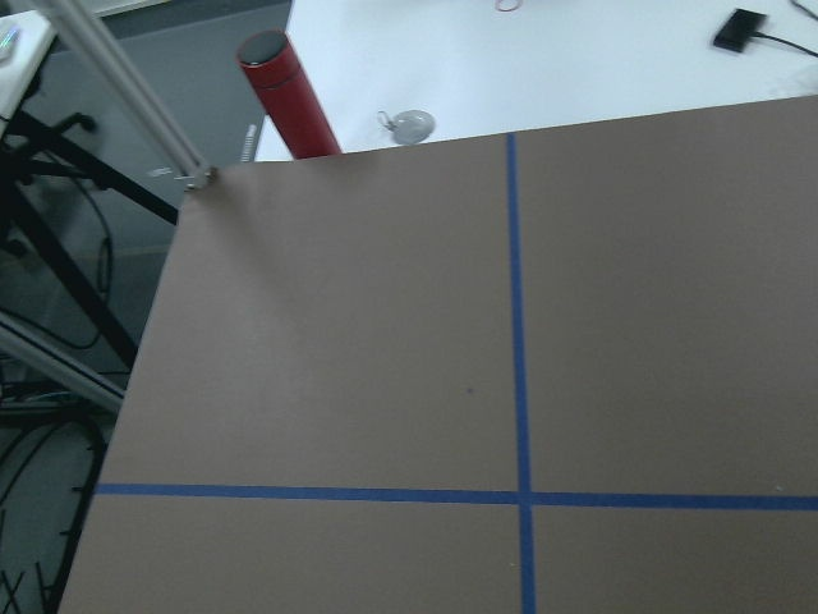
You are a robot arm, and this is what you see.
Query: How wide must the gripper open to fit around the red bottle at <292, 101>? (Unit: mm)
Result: 57mm
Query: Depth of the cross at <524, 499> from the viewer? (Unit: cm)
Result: 46.3cm
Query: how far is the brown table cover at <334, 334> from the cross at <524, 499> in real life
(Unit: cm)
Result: 23.5cm
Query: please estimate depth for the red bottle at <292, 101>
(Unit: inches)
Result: 25.9in
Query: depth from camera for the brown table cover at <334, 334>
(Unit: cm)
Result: 57.8cm
